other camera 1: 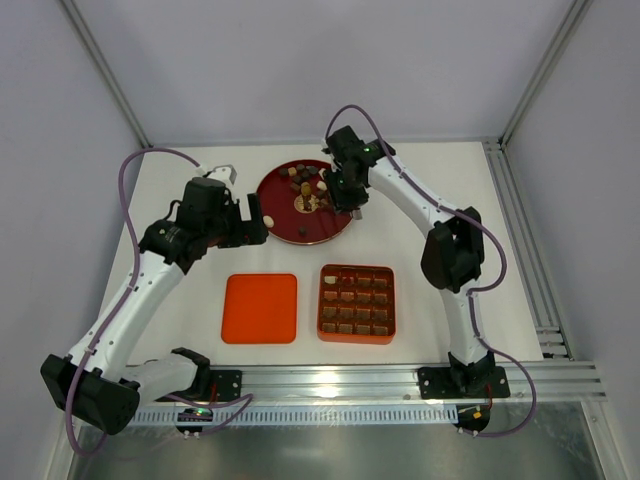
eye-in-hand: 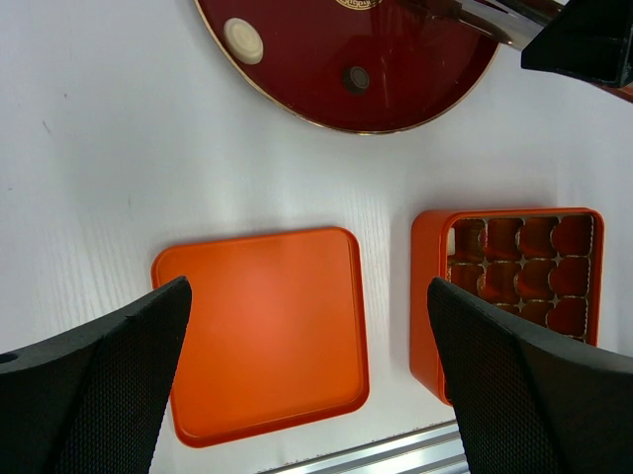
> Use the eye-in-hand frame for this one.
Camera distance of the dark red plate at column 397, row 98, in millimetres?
366 mm
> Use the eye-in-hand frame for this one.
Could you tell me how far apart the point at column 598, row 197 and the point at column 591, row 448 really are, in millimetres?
483 mm
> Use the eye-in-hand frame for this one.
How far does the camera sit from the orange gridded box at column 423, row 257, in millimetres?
370 mm
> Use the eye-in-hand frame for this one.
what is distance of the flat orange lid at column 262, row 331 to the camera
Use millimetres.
360 mm
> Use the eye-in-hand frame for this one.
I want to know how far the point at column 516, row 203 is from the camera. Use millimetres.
419 mm
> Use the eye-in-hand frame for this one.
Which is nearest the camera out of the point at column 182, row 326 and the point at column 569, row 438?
The point at column 569, row 438
